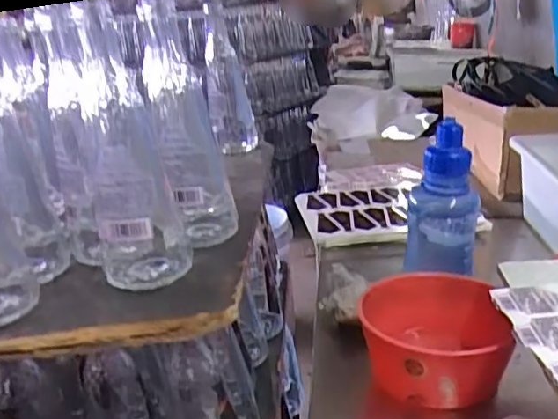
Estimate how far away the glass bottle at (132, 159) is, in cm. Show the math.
Opposite edges: (100, 26), (181, 277)
Real size: about 19.5 cm
Size in pixels = sqrt((181 - 100)^2 + (277 - 26)^2) = 264 px
Focal length: about 600 px
Depth = focal length * real size / size in pixels = 600 * 19.5 / 264 = 44.3 cm
